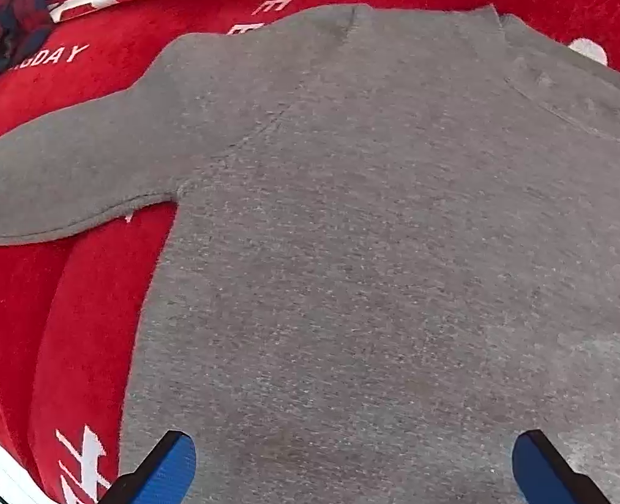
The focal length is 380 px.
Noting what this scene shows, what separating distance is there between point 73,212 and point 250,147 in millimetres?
144

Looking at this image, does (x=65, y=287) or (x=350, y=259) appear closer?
(x=350, y=259)

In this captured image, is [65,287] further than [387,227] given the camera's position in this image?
Yes

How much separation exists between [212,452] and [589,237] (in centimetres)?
22.4

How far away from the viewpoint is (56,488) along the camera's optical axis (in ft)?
0.691

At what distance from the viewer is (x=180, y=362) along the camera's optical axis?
6.77 inches

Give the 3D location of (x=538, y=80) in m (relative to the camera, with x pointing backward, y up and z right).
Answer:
(-0.201, 0.125, 0.145)

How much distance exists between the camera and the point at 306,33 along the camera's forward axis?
23.6 centimetres

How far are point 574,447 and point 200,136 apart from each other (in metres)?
0.264

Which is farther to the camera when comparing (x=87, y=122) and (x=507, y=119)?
(x=87, y=122)

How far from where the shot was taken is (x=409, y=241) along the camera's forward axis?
174mm

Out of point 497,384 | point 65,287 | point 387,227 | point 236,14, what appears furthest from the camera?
point 236,14

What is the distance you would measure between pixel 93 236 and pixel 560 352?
0.970 feet

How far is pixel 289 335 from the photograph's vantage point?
0.168 m

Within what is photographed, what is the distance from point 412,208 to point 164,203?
0.142m

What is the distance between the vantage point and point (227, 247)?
0.186 m

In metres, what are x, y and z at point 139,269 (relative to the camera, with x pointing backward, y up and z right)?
(-0.211, -0.006, -0.103)

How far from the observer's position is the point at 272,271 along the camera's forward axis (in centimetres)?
17.9

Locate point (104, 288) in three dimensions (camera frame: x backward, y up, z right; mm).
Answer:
(-219, -18, -134)

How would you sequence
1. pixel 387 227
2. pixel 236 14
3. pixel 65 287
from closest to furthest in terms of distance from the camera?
pixel 387 227 → pixel 65 287 → pixel 236 14

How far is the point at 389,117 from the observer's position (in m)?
0.200

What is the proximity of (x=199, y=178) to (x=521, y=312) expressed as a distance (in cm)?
18.1

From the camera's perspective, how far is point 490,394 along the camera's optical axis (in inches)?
5.66
